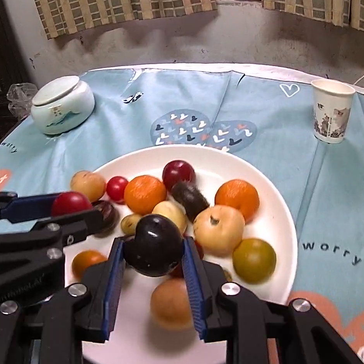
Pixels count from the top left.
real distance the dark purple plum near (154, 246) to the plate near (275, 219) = 15.6 cm
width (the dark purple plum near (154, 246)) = 2.6 cm
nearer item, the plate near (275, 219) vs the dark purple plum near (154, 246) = the dark purple plum
